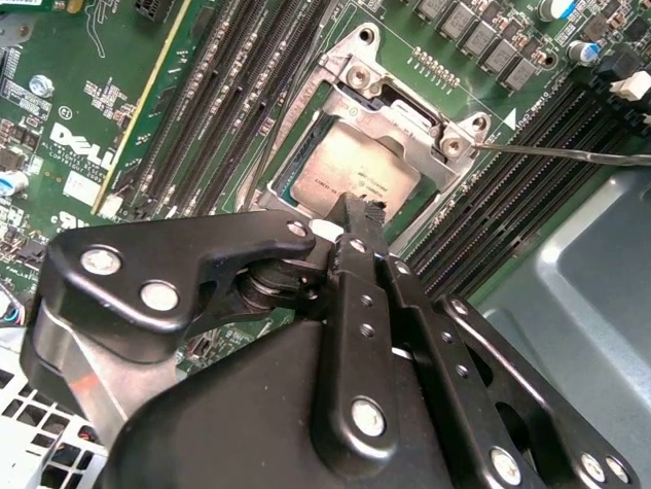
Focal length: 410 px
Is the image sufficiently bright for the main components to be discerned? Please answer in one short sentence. Yes, the image is bright enough for the main components to be discerned.
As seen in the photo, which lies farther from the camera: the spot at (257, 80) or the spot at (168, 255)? The spot at (257, 80).
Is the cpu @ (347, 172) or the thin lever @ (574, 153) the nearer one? The thin lever.
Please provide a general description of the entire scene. A black gripper with visible screws reaches over a green Dell circuit board, with its tip near a processor seated in a socket. Rows of dark memory slots lie on both sides of the socket, and a thin lever extends towards the right. A smooth grey panel is visible on the right, and a white grille appears in the lower left corner.
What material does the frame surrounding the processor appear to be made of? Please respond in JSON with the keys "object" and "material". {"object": "frame surrounding the processor", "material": "metal"}
